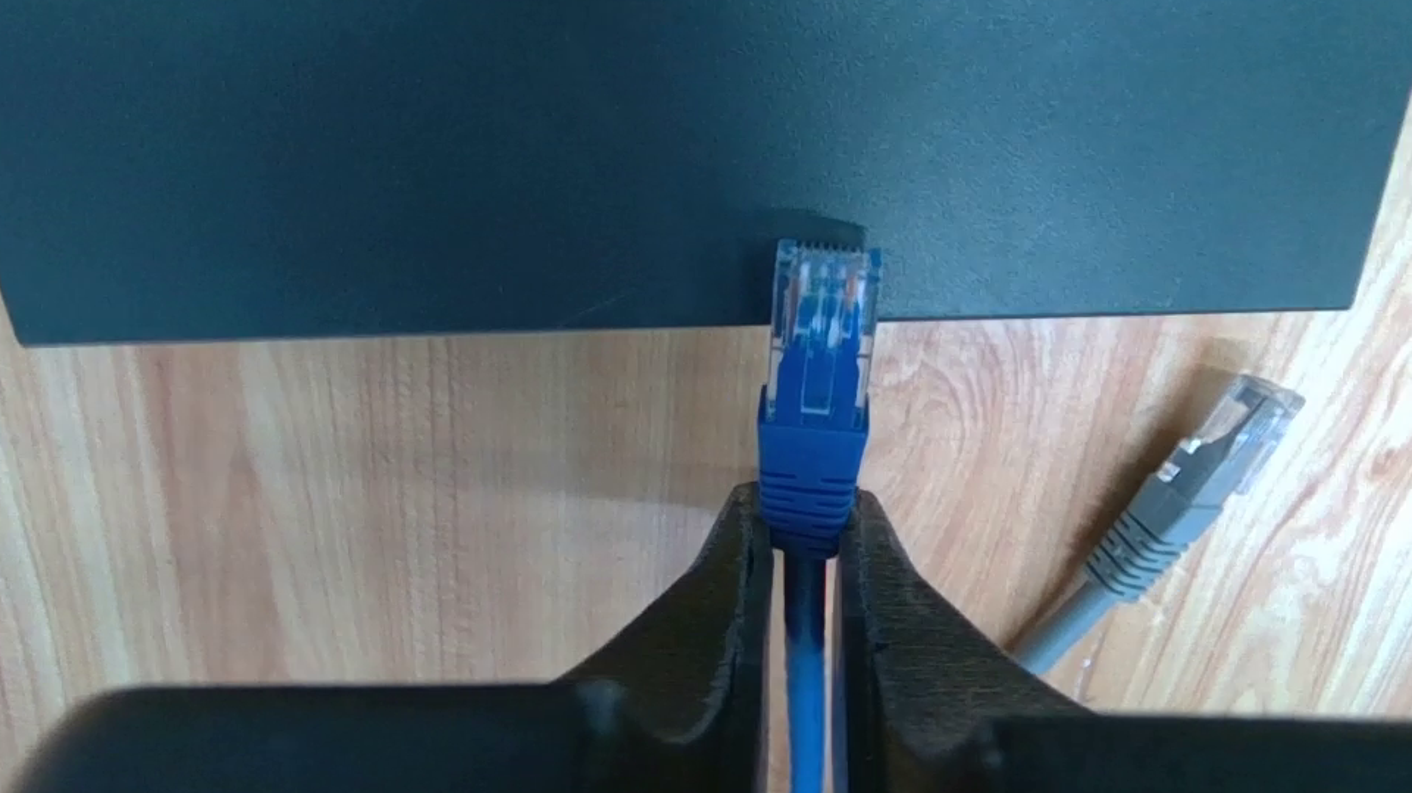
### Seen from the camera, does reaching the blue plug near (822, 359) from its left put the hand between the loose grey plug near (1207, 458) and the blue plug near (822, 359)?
No

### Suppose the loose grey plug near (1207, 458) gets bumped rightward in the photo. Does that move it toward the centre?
No

